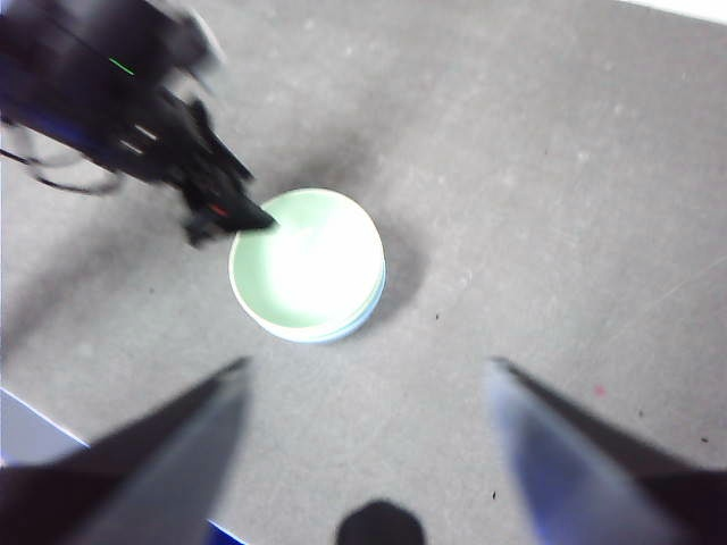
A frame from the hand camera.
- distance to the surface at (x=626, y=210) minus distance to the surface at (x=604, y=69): -8.5cm.
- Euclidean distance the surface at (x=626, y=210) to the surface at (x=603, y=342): 14.9cm.
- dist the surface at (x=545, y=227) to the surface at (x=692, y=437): 22.9cm.
